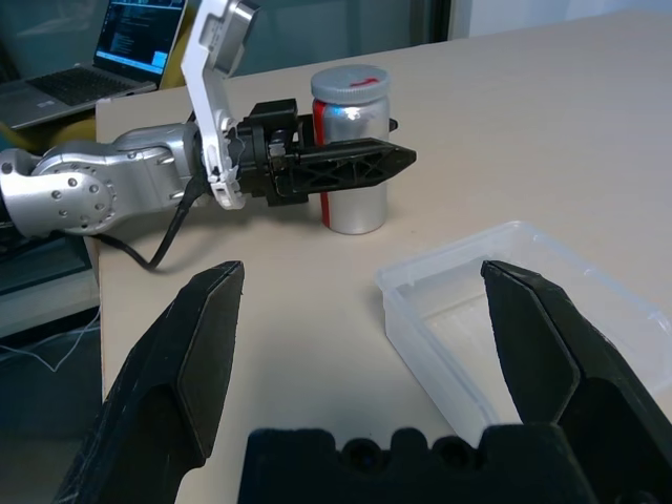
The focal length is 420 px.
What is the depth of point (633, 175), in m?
0.369
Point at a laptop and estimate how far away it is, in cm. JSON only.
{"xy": [139, 34], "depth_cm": 72.8}
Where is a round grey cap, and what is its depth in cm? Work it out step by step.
Position in the image: (351, 84)
Opposite edges: (311, 85), (389, 85)
Span in the image = 389 - 311 = 78 px
Physical span ≈ 5.1 cm
Depth = focal length × physical span / span in the image = 420 × 5.1 / 78 = 27.5 cm
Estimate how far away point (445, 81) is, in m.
0.647
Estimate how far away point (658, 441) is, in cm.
6.4
